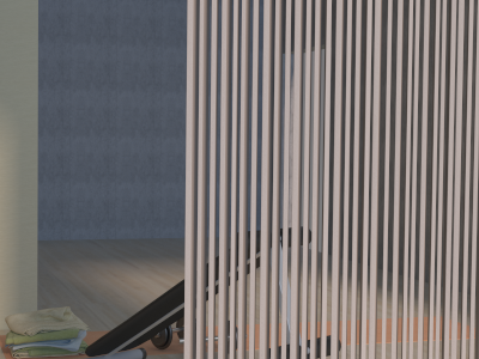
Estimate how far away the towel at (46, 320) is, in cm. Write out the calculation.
Edges: (7, 325), (79, 317)
Physical size: about 37.6 cm
Size in the image = sqrt((79 - 7)^2 + (325 - 317)^2) = 72 px
Focal length: about 1060 px
Depth = focal length * physical size / size in the image = 1060 * 37.6 / 72 = 553.6 cm
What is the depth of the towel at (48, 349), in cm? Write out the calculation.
Edges: (10, 352), (86, 345)
Physical size: about 39.5 cm
Size in the image = sqrt((86 - 10)^2 + (352 - 345)^2) = 76 px
Depth = focal length * physical size / size in the image = 1060 * 39.5 / 76 = 550.9 cm
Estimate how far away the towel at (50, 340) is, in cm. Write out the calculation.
Edges: (5, 338), (84, 338)
Physical size: about 40.7 cm
Size in the image = 84 - 5 = 79 px
Depth = focal length * physical size / size in the image = 1060 * 40.7 / 79 = 546.1 cm
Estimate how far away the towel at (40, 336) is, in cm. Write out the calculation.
Edges: (5, 339), (83, 335)
Physical size: about 40.7 cm
Size in the image = sqrt((83 - 5)^2 + (339 - 335)^2) = 78 px
Depth = focal length * physical size / size in the image = 1060 * 40.7 / 78 = 553.1 cm
